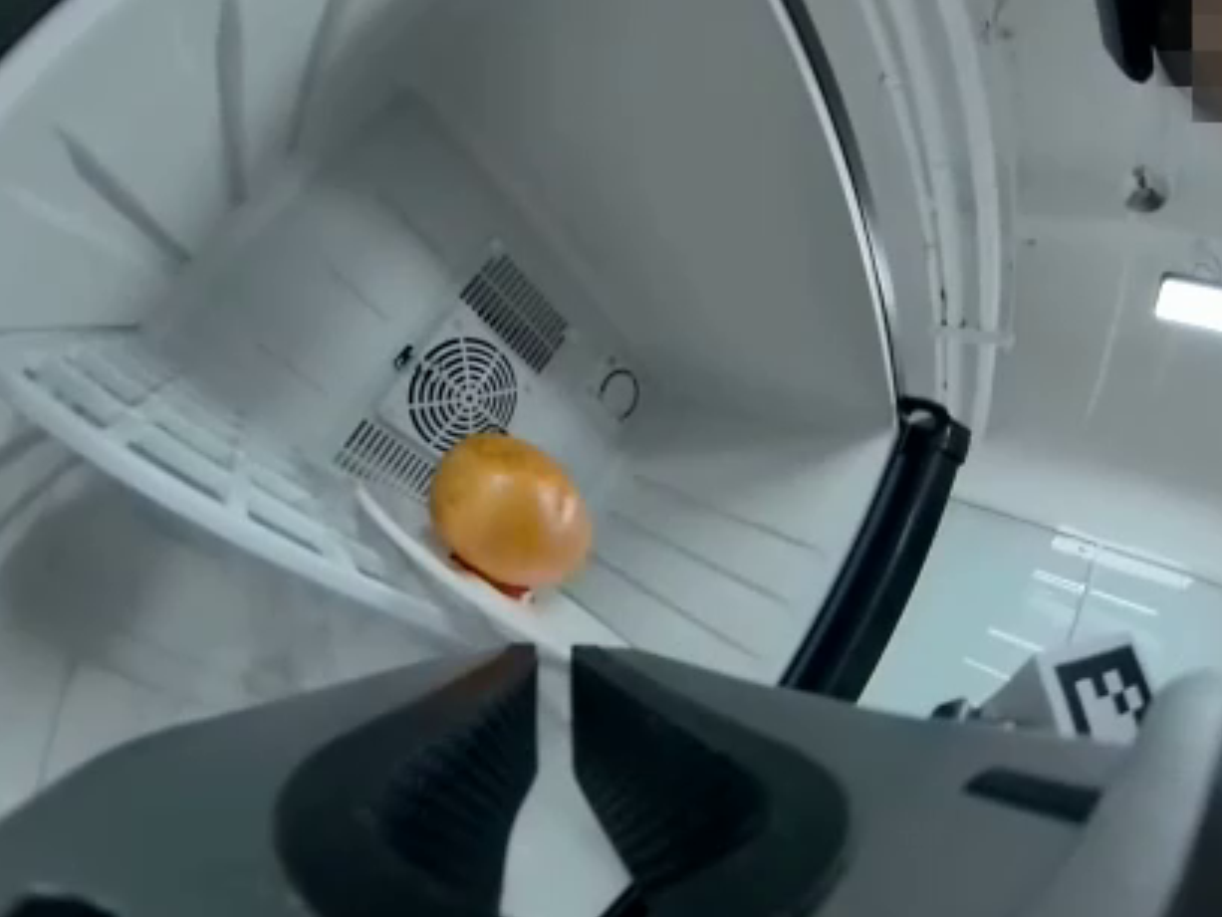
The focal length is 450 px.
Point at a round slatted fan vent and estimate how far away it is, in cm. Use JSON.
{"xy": [464, 377], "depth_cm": 29.9}
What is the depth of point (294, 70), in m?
0.111
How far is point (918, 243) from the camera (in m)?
1.500
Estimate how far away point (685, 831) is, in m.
0.065
